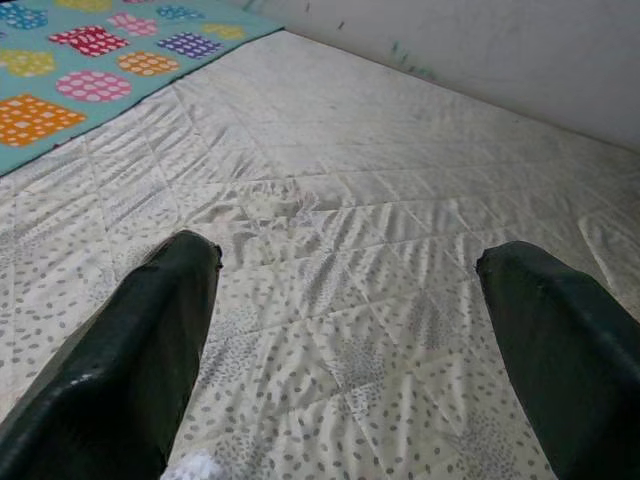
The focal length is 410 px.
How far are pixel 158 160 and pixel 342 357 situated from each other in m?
0.430

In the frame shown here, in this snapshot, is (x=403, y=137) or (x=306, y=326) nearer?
(x=306, y=326)

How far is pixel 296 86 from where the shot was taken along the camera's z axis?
0.992 metres

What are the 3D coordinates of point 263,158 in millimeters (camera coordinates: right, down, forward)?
(-101, -141, 728)

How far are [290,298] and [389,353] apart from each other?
136mm

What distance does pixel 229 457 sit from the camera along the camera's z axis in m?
0.364

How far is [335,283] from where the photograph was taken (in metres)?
0.546

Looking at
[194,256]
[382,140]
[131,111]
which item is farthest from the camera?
[382,140]

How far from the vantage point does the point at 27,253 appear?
47.4 cm

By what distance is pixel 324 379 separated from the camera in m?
0.440

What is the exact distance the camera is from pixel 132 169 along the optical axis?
62.8 centimetres

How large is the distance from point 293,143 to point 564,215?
56.6cm

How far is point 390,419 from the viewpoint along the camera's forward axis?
0.424 m

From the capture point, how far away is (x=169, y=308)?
6.8cm

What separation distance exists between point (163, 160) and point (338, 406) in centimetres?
46.8

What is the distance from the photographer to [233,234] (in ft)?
1.879

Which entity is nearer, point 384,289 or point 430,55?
point 384,289

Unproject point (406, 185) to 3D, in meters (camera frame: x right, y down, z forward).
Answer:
(0.162, -0.099, 0.774)

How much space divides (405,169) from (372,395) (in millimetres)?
500

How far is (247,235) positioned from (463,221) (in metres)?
0.389

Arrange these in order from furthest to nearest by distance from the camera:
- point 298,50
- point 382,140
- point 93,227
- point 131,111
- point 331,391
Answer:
1. point 298,50
2. point 382,140
3. point 131,111
4. point 93,227
5. point 331,391

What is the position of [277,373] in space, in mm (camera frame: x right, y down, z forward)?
(-45, 142, 432)

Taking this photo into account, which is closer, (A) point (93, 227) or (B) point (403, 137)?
(A) point (93, 227)
